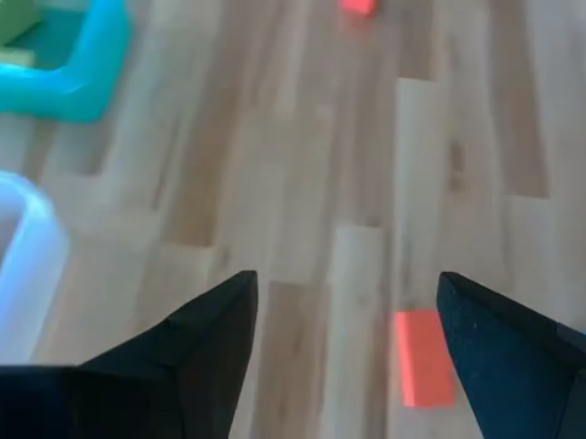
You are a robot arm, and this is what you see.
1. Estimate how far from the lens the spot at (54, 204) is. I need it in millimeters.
291 mm.
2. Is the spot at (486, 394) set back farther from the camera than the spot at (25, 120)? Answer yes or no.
No.
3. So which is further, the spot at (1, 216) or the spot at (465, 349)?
The spot at (1, 216).
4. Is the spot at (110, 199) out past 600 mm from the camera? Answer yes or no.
No.
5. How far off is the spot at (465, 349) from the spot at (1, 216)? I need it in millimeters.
312 mm.
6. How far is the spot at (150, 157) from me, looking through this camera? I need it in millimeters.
307 mm.
